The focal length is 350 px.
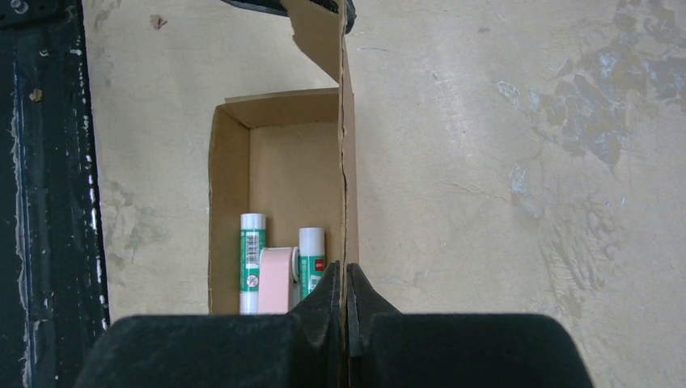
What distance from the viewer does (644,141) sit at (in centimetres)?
28.6

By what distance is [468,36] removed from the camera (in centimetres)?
31.3

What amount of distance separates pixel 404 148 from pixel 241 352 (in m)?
0.278

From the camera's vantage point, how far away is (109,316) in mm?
289

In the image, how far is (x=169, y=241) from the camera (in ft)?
0.978

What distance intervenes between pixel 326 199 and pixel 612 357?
24.8cm

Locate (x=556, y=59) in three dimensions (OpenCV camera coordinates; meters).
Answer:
(0.180, -0.122, 0.304)

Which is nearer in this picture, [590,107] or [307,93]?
[307,93]

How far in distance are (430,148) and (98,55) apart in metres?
0.329

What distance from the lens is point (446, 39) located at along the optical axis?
1.031 feet

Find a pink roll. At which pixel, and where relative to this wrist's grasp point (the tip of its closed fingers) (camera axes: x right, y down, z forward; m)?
(277, 279), offset (-0.049, 0.031, 0.101)

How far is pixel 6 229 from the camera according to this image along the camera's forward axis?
301 millimetres

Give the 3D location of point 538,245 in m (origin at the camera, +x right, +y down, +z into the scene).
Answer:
(0.150, 0.037, 0.277)

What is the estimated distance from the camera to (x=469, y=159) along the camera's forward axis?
0.293 meters

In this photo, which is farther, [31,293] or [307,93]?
[31,293]

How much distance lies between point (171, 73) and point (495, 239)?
0.325 meters

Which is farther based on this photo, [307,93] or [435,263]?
[435,263]

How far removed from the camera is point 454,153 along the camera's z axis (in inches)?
11.62
